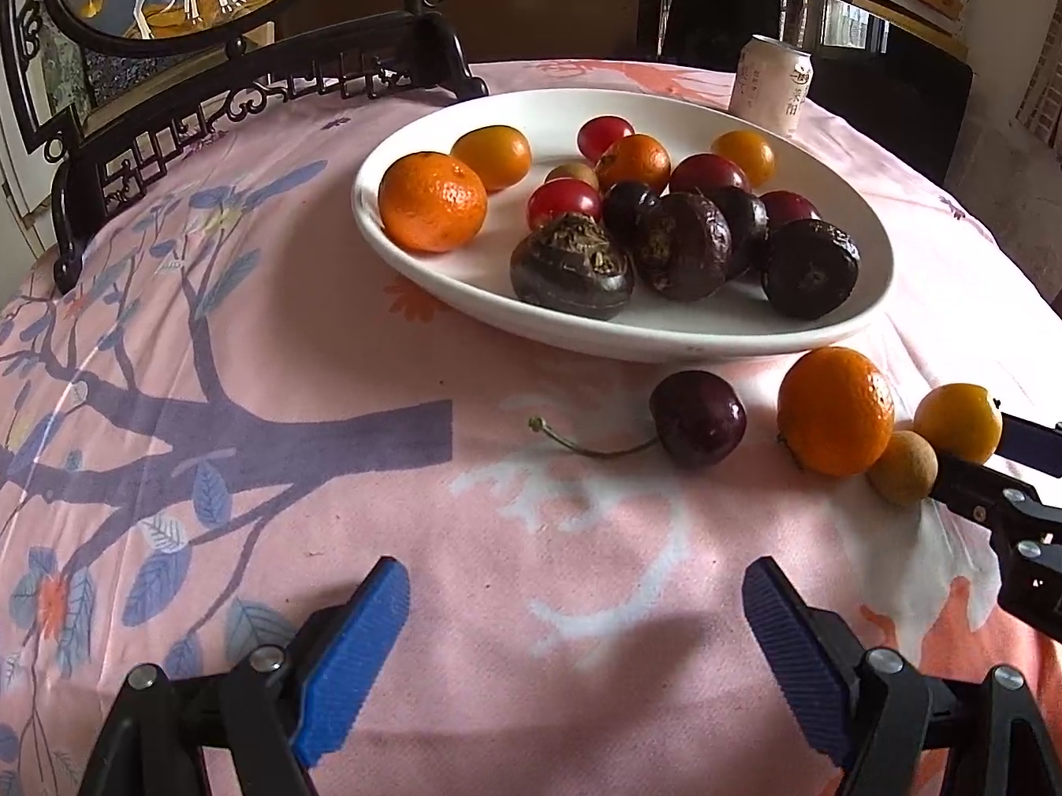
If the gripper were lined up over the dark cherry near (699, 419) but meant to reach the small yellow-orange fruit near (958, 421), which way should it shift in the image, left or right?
right
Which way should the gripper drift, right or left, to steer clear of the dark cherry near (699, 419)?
left
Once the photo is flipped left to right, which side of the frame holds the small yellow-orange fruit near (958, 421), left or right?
left
